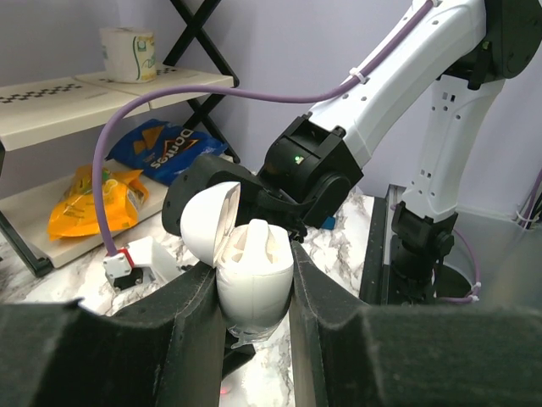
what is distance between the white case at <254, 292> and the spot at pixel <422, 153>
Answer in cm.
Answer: 41.7
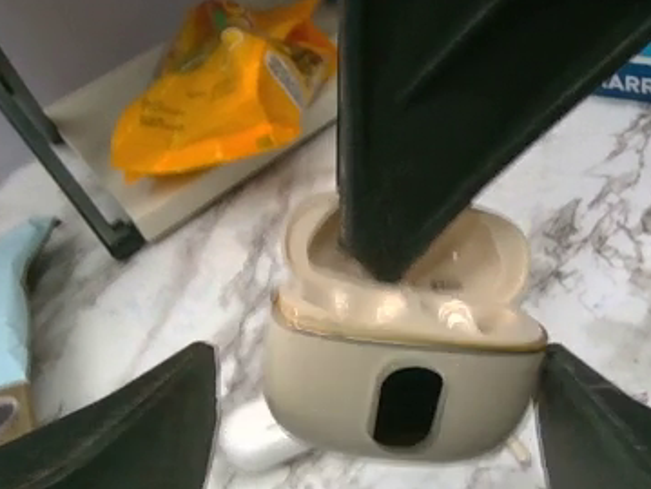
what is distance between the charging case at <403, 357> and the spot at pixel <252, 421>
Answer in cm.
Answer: 28.3
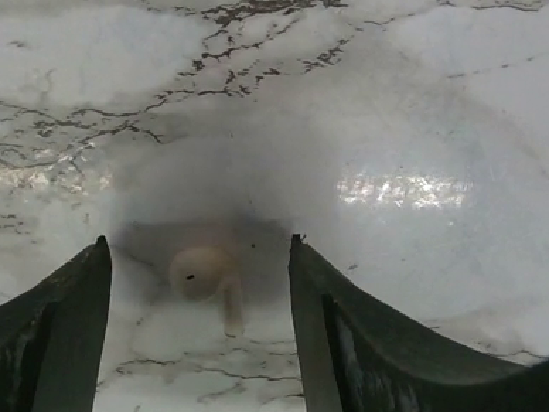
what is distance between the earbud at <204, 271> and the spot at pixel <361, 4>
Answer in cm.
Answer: 8.3
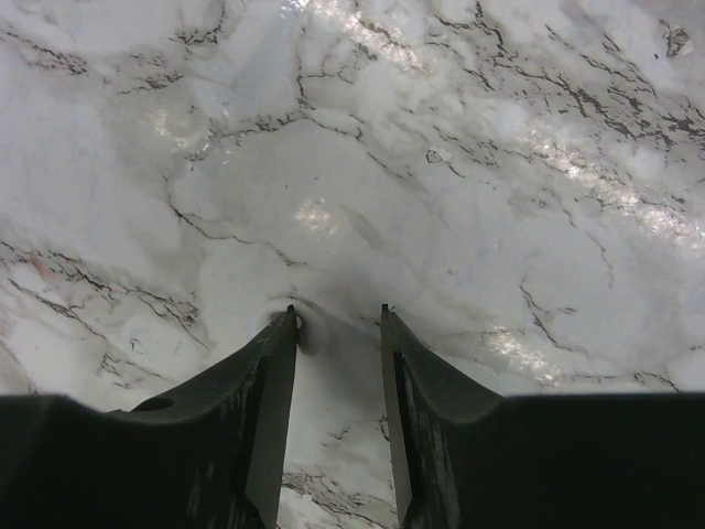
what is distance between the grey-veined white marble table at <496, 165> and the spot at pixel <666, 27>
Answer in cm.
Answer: 5.5
